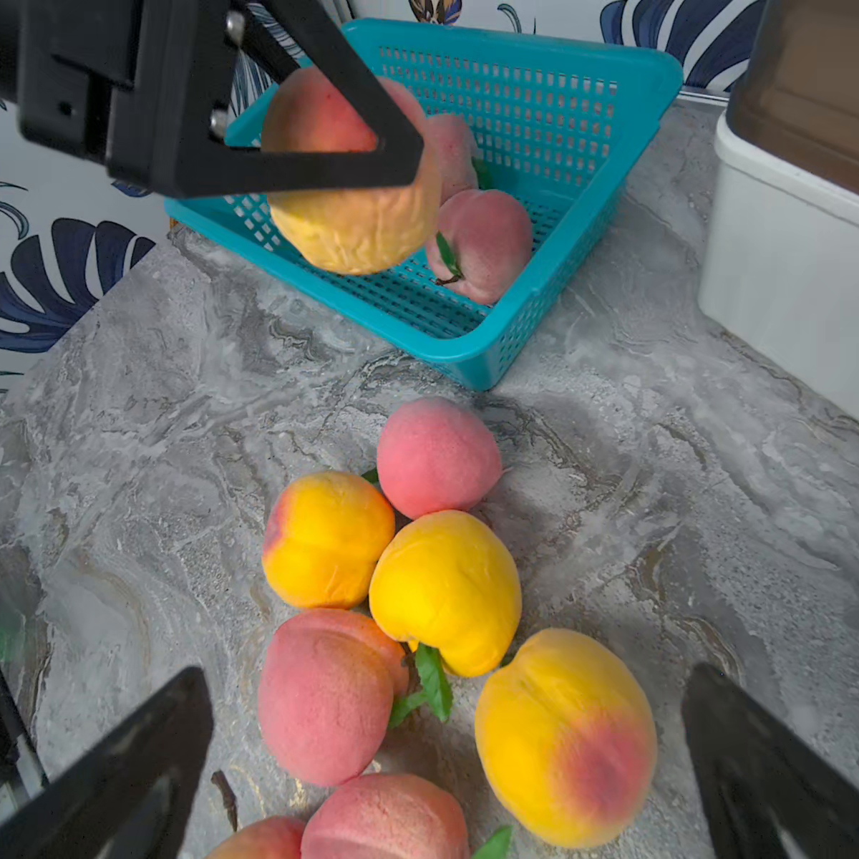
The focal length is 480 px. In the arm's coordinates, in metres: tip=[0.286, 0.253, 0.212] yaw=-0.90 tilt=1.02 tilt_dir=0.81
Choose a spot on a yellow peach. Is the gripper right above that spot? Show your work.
Yellow peach: at (566, 736)
Going straight down, the gripper lands at: (524, 713)
Error right in the picture ≈ 0.017 m
Error up in the picture ≈ -0.008 m
Picture right, in the arm's axes = (cos(yaw), sin(yaw)) = (cos(-0.90), sin(-0.90)) = (0.622, -0.783)
Picture up, in the arm's axes = (-sin(yaw), cos(yaw)) = (0.783, 0.622)
Move = error right × picture right + error up × picture up = 0.017 × (0.622, -0.783) + (-0.008) × (0.783, 0.622) = (0.004, -0.018) m
Target = tip + move = (0.286, 0.253) + (0.004, -0.018) = (0.290, 0.235) m
Length of the move = √(0.004² + (-0.018)²) = 0.018 m
Lined up (within 0.02 m)? 0.018 < 0.02, so yes
